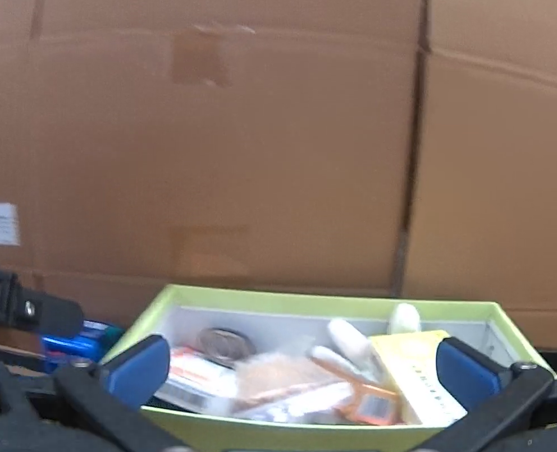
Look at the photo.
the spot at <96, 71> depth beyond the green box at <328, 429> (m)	0.14
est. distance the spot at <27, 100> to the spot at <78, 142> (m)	0.07
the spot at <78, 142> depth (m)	0.33
